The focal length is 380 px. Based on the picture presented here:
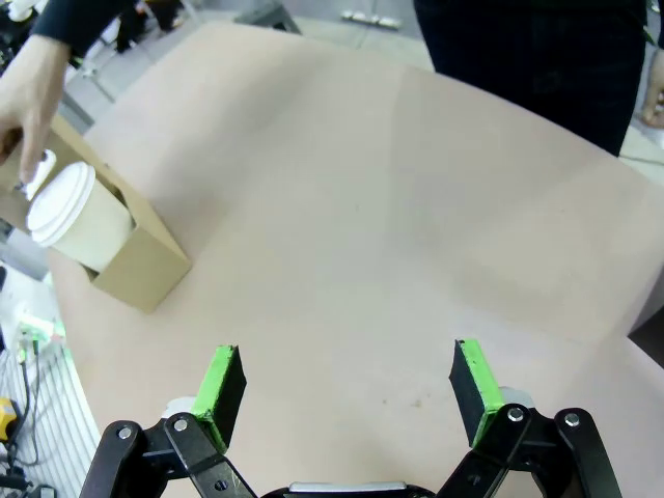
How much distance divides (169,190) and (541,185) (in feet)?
1.52

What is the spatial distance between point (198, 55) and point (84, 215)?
53.1cm

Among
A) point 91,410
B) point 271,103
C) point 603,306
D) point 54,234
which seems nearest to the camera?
point 603,306

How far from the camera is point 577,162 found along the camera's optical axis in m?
0.31

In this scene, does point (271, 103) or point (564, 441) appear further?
point (271, 103)

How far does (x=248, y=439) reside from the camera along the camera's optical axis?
0.30m

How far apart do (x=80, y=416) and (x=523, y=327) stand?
735 mm

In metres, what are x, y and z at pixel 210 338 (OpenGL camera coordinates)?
(-0.122, -0.081, -0.361)

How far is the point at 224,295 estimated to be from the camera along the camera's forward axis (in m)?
0.38

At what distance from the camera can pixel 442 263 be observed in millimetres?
316

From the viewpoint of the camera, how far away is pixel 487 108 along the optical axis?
0.38m

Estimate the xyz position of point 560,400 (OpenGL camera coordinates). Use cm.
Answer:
(17.1, -10.6, -23.2)

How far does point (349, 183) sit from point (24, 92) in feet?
1.12

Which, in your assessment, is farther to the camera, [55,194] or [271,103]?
[271,103]

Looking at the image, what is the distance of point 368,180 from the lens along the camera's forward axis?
15.08 inches

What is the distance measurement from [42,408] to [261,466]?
2.204ft

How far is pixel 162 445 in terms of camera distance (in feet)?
0.31

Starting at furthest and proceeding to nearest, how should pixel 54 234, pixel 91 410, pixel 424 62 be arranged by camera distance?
1. pixel 424 62
2. pixel 91 410
3. pixel 54 234

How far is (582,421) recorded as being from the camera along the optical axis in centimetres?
8.5

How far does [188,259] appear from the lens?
0.42 meters

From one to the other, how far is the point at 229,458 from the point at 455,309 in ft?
0.77

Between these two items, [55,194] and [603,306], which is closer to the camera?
[603,306]

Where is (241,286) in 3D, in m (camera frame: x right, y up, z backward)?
(-0.092, -0.029, -0.377)
